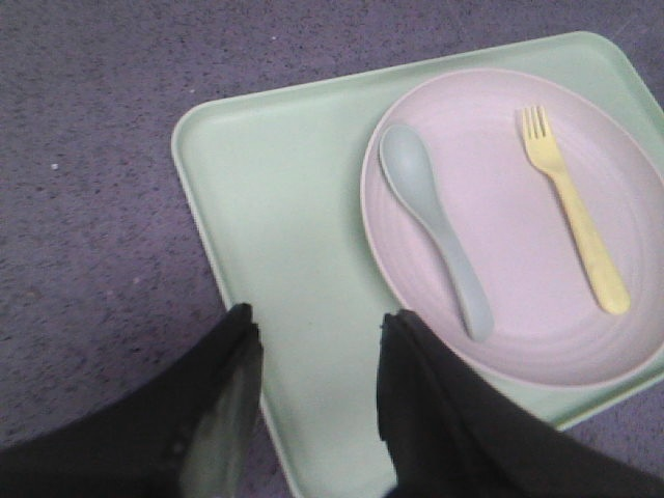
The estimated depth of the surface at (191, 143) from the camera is 0.324 metres.
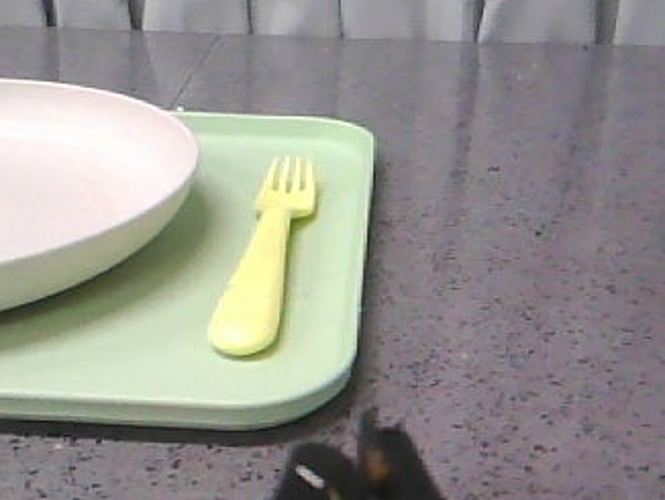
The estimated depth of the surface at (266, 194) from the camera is 0.437 metres.
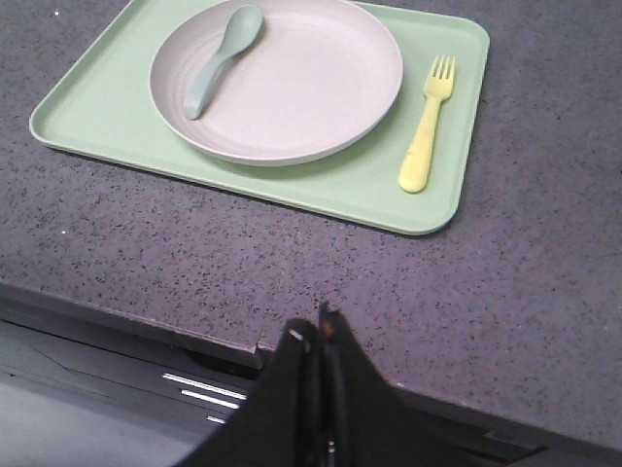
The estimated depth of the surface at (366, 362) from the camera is 0.090 metres.
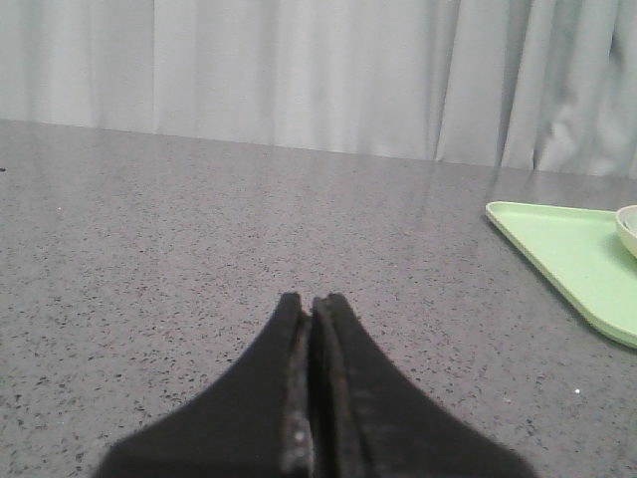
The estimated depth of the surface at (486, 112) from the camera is 0.754 metres.
